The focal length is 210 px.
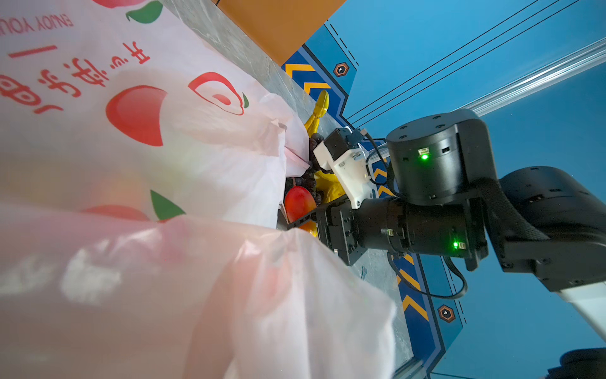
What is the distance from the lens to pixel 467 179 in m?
0.175

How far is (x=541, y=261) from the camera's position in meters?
0.155

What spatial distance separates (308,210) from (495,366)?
0.711m

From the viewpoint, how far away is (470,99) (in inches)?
29.89

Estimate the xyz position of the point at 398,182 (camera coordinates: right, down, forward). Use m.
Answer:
(0.100, -0.004, 0.206)

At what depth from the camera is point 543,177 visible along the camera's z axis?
0.183 metres

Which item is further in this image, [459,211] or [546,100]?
[546,100]

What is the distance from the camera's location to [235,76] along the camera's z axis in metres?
0.237

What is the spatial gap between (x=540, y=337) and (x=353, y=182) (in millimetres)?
712

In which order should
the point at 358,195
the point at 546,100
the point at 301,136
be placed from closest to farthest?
the point at 358,195
the point at 301,136
the point at 546,100

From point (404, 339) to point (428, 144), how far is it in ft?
2.317

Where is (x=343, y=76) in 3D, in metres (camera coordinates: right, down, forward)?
(0.147, -0.320, 0.657)

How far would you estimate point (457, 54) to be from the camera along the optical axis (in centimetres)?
61.0

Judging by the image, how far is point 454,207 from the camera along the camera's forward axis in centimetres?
18.6

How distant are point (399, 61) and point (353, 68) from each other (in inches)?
5.33

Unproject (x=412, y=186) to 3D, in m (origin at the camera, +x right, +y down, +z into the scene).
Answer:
(0.104, 0.000, 0.188)

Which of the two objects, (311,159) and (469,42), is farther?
(469,42)

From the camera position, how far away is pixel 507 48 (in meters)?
0.600

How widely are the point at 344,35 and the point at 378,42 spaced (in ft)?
0.327

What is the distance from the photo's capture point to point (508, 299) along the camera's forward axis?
591mm

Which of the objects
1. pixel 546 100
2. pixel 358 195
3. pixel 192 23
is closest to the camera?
pixel 358 195

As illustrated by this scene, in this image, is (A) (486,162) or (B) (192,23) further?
(B) (192,23)

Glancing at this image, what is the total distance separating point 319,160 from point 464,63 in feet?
2.205
